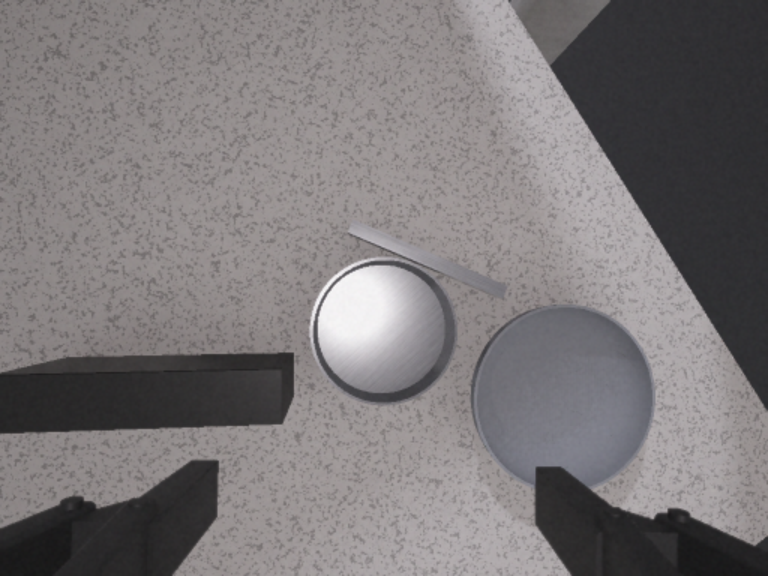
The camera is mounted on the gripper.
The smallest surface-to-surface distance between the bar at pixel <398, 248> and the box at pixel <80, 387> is 0.11 metres.
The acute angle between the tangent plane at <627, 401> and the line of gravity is 30°.
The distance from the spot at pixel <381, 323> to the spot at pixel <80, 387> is 0.22 metres.
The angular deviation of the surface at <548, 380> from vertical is 90°.
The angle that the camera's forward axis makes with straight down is 6°.
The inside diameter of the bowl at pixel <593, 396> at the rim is 0.15 metres.
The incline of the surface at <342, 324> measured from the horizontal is 0°.
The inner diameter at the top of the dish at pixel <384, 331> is 0.12 metres.
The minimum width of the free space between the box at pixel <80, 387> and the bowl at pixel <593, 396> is 0.14 metres.
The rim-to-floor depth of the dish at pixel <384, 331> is 0.02 metres.
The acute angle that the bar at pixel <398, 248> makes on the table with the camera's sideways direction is 23°.
